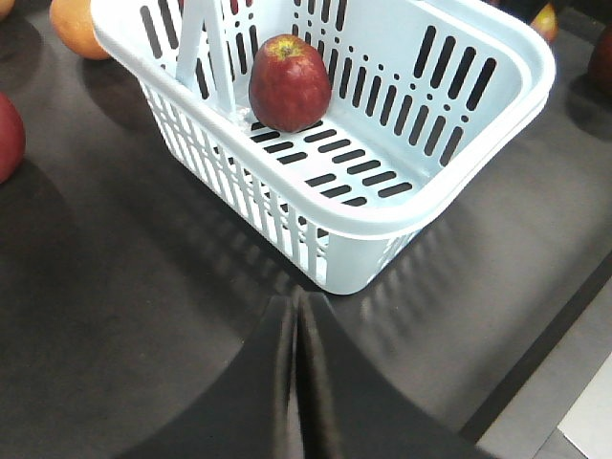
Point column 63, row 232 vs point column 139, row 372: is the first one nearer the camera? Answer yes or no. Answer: no
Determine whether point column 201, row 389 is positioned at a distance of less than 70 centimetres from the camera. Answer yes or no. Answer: yes
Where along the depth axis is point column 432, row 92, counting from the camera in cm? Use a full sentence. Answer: The distance between the lens and point column 432, row 92 is 36.9 centimetres.
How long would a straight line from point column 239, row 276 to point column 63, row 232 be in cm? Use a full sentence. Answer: Measured point to point, point column 239, row 276 and point column 63, row 232 are 15.0 centimetres apart.
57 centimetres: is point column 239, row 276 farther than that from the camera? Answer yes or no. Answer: no
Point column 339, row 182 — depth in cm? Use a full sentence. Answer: The depth of point column 339, row 182 is 41.9 centimetres.
